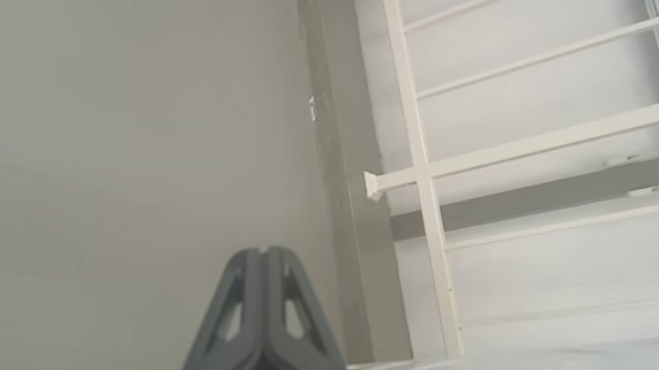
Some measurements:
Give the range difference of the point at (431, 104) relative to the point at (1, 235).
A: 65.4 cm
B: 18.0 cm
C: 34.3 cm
A

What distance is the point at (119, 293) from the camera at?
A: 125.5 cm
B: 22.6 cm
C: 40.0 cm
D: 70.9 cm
D

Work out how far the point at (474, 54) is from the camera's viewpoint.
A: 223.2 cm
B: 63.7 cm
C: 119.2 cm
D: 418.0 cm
C

